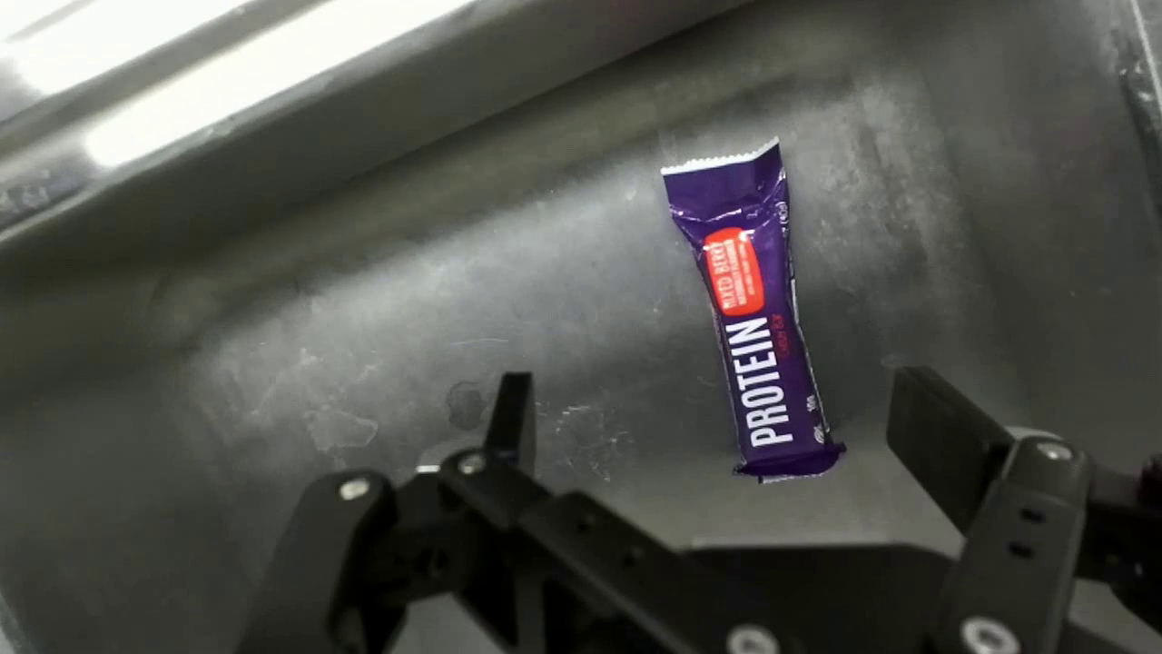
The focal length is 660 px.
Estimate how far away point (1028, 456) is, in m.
0.11
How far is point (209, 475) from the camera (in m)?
0.31
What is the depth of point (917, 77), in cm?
25.6
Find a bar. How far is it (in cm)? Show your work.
Pixel: (757, 354)
Edge pixels: (720, 159), (793, 477)
Size in pixels = √((793 − 720)² + (477 − 159)²) = 326 px
True size ≈ 14.0 cm
Distance = focal length × true size / size in pixels = 660 × 14.0 / 326 = 28.3 cm
